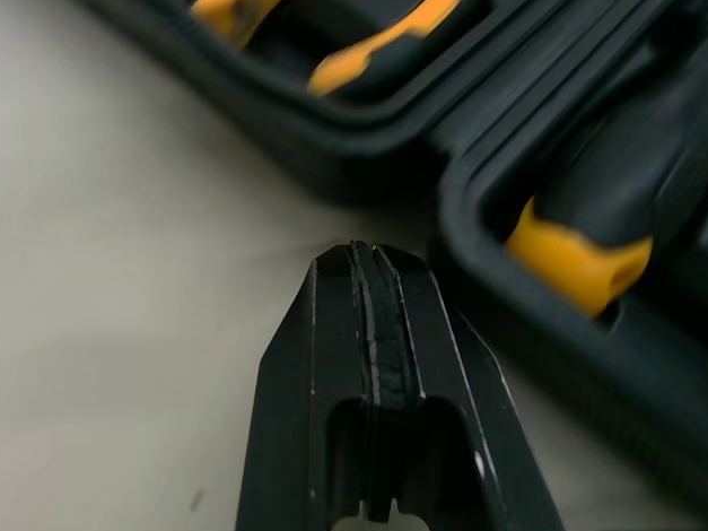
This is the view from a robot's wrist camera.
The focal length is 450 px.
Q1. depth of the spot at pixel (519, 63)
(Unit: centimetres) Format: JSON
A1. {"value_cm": 9.8}

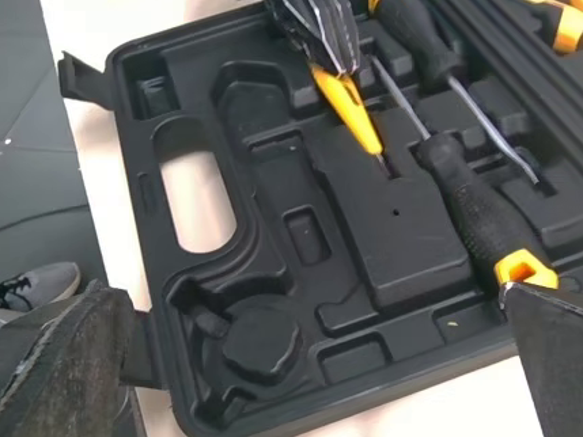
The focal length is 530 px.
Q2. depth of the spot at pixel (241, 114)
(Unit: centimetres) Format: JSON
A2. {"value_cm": 28.7}

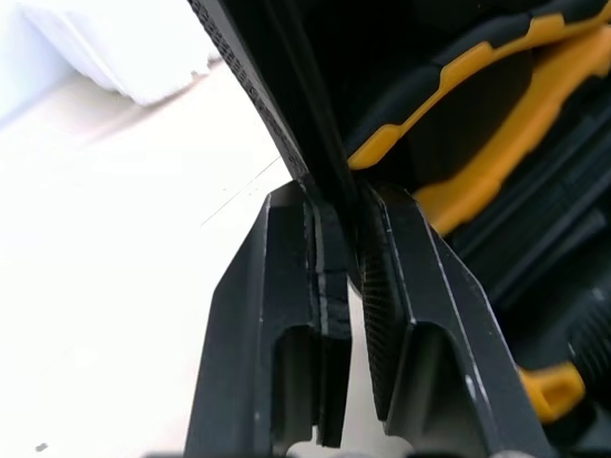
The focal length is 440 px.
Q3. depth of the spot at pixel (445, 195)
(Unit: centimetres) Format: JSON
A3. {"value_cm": 10.1}

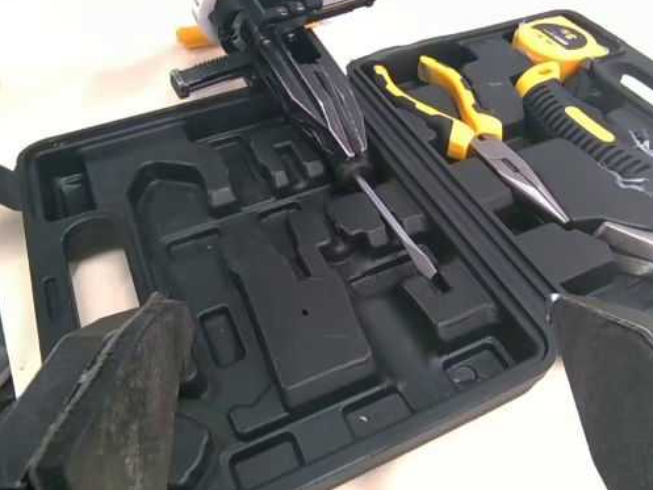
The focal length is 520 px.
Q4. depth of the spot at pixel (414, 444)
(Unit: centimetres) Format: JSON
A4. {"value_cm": 20.1}

